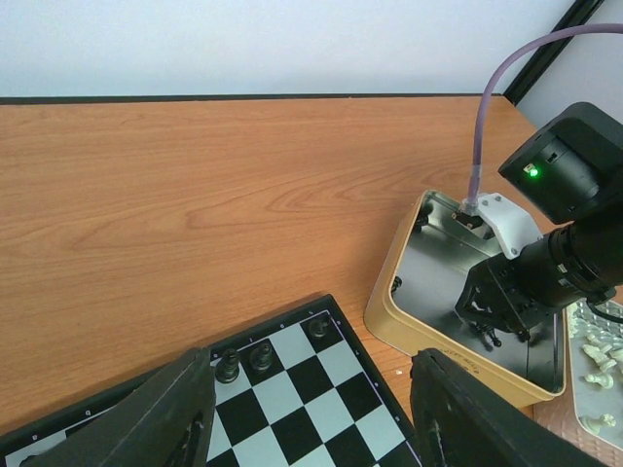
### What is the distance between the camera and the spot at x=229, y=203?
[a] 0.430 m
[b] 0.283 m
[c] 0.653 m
a

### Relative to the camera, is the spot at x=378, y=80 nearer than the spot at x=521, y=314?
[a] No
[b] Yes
a

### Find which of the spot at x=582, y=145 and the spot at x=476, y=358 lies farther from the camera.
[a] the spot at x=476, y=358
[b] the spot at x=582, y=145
a

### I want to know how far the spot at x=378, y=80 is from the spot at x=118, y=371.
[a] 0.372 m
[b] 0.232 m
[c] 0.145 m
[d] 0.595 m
d

